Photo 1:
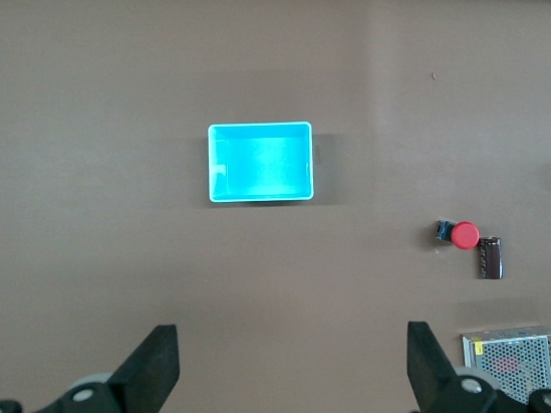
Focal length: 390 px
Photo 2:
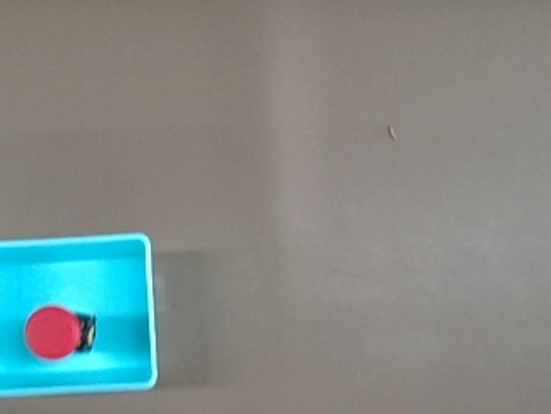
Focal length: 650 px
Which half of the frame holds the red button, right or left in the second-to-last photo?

right

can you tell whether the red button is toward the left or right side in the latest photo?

left

